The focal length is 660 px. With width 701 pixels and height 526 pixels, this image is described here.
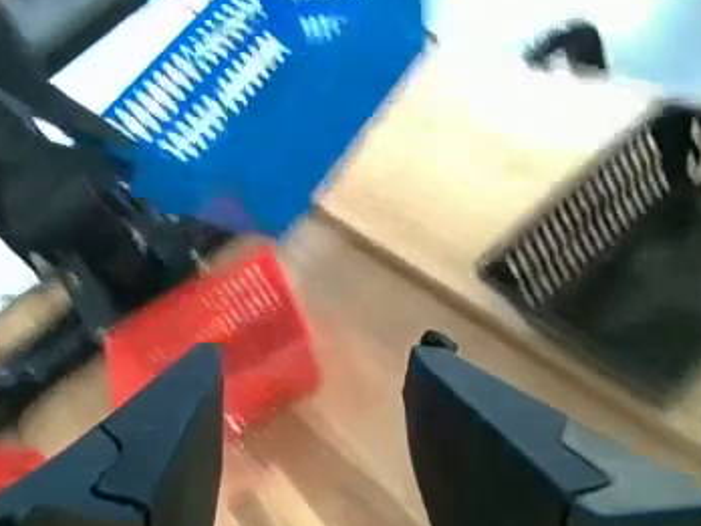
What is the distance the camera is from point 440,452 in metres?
0.091

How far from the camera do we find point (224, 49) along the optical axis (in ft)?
1.047

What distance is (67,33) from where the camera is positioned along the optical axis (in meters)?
0.817

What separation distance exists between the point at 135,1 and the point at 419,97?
0.512 m

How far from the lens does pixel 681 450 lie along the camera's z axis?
368mm

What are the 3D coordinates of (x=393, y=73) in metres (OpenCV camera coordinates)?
(0.019, -0.087, 0.305)

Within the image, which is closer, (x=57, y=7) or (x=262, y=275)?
(x=262, y=275)

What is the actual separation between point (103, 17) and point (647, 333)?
2.554ft

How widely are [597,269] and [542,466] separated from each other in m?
0.346

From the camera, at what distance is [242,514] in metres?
0.424

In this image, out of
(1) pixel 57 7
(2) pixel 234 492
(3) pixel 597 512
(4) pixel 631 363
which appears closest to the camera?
(3) pixel 597 512

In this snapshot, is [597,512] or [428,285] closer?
[597,512]

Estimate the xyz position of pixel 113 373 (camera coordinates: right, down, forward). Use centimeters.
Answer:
(-17.8, 8.4, 47.3)

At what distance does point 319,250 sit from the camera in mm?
561

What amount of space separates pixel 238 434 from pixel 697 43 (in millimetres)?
1932

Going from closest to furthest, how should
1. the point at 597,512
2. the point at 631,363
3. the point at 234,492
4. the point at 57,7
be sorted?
the point at 597,512 → the point at 631,363 → the point at 234,492 → the point at 57,7

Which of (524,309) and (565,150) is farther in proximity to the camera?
(565,150)

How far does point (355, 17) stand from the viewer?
319 mm

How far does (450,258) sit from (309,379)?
129mm

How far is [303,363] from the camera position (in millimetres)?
458

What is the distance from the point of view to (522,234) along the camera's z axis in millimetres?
365

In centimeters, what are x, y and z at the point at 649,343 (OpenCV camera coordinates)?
(15.1, 4.1, 35.9)

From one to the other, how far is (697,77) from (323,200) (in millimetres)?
1663
